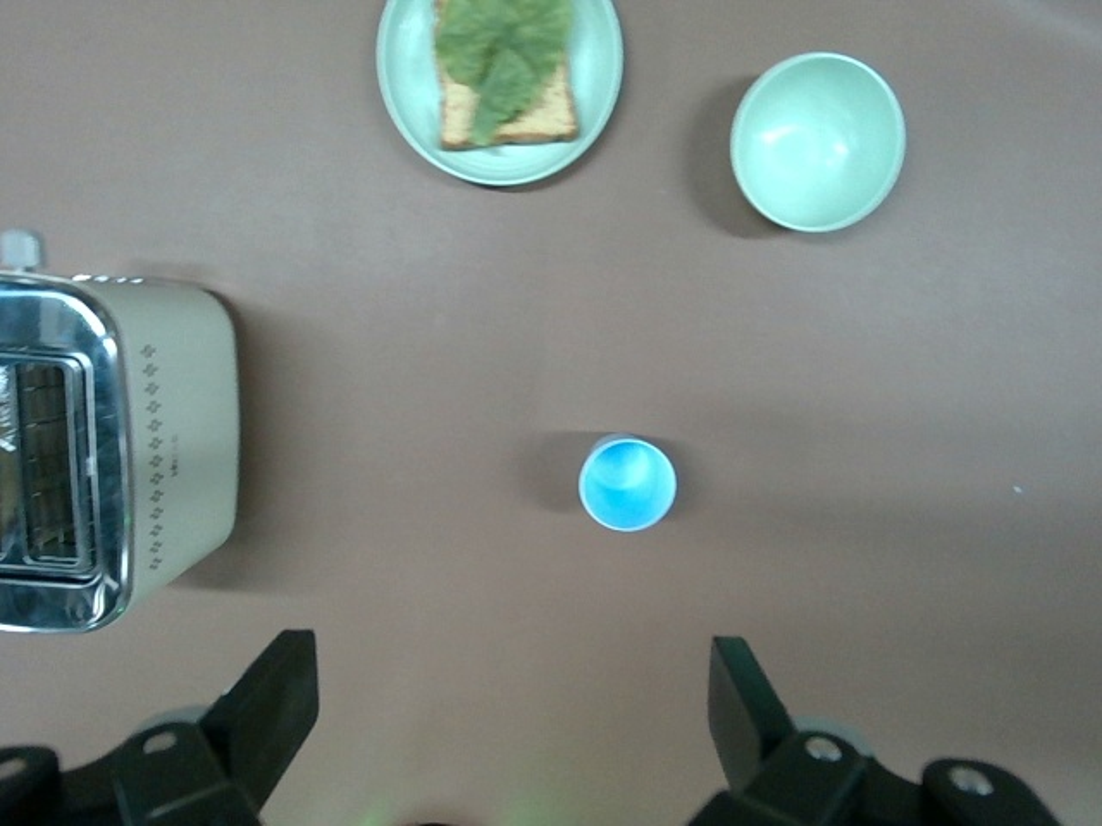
- What's the minimum gripper opening that fits around the green bowl? Roughly is fine.
- approx. 14 centimeters
- How far away does the green bowl sit from the point where this was shot? Roughly is fine.
- approx. 56 centimeters
- What depth does the camera see the cup at (x=625, y=480) at? Roughly is fine.
- approx. 61 centimeters
